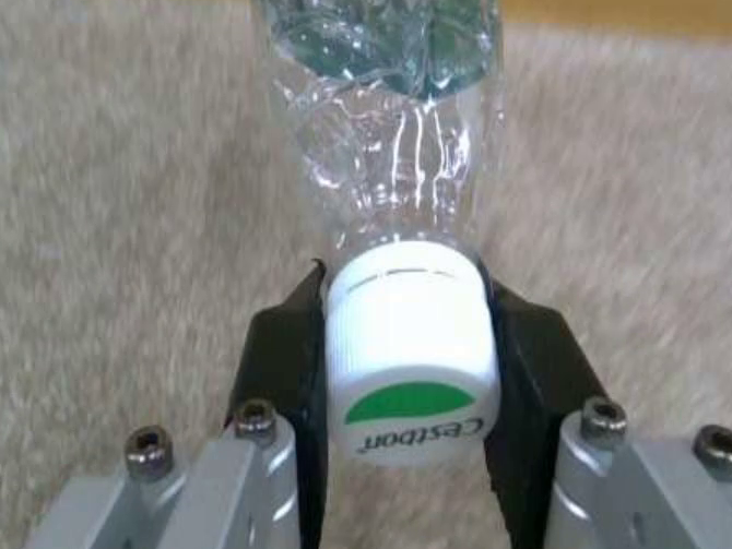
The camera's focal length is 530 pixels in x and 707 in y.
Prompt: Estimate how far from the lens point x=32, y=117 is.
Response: approx. 265 mm

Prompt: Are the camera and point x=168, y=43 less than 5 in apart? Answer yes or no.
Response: no

